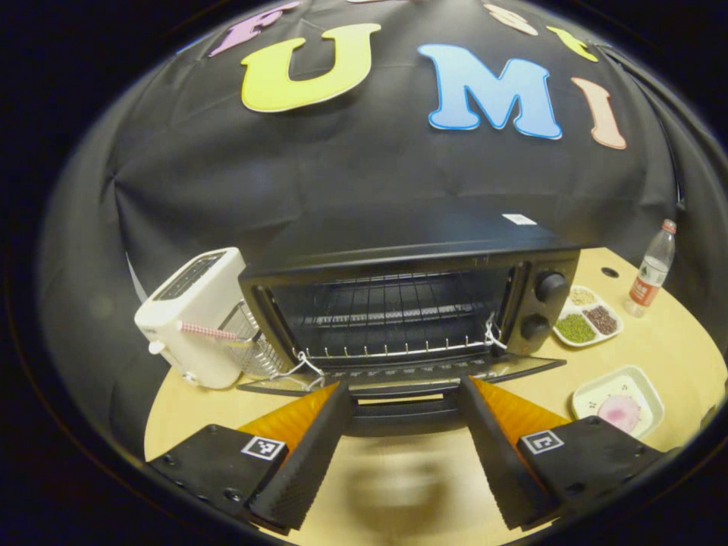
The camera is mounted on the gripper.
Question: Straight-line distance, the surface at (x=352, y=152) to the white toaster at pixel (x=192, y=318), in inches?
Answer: 17.1 in

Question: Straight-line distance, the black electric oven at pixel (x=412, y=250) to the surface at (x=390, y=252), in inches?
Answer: 0.7 in

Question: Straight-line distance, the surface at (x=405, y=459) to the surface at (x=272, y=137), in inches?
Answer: 25.2 in

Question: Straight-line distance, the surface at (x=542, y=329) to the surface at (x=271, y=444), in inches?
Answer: 10.6 in

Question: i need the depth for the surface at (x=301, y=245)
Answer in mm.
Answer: 260 mm

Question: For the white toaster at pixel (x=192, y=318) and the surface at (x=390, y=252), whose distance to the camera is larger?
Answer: The white toaster at pixel (x=192, y=318)

